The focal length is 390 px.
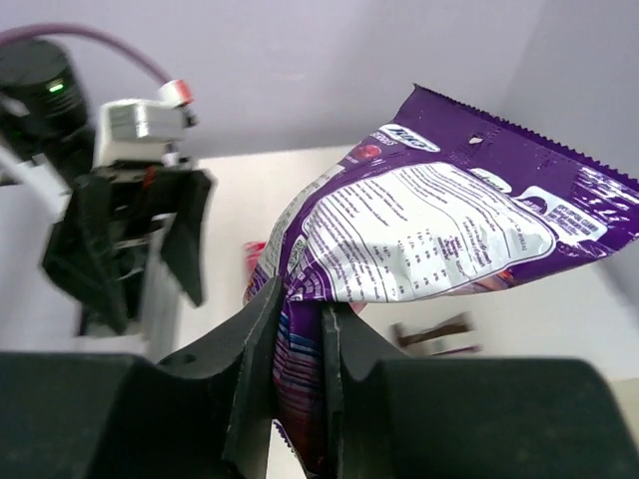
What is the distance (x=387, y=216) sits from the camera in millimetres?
120

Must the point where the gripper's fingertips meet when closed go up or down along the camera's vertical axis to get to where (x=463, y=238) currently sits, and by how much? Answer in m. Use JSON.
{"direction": "up", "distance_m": 0.019}

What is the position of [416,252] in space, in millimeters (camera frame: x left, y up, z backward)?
(-27, -2, -111)

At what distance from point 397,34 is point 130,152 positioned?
606 mm

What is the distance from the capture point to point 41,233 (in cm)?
73.0

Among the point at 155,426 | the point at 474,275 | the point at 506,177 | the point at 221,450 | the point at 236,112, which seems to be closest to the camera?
the point at 155,426

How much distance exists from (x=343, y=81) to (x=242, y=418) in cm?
80.6

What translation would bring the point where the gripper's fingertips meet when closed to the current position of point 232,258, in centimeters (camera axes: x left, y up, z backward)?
(14.6, -0.7, -53.2)

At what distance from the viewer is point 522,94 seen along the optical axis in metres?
0.82

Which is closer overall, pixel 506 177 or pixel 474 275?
pixel 474 275

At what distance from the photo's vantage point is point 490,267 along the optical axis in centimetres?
11.3

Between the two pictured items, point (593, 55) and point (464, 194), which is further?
point (593, 55)

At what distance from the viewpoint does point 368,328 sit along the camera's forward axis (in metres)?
0.10

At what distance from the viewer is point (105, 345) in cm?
59.1

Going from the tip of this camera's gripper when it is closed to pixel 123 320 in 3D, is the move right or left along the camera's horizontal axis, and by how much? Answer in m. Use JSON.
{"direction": "left", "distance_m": 0.145}

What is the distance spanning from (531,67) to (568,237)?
828mm

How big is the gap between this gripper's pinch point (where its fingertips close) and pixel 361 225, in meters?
0.04

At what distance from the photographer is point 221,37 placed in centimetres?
69.0

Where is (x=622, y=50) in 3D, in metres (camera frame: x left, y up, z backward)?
(-0.449, 0.290, -0.575)

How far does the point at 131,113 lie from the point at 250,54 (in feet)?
1.68

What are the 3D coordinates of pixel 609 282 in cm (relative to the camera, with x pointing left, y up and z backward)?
(-47.4, -6.1, -63.3)

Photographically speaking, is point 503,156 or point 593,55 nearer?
point 503,156

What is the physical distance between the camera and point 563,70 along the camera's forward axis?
0.69 metres

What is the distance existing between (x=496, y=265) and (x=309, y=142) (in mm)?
818

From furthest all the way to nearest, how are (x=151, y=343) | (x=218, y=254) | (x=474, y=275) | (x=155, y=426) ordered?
(x=218, y=254)
(x=151, y=343)
(x=474, y=275)
(x=155, y=426)

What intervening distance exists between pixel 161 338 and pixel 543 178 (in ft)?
1.95

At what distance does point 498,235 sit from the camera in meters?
0.11
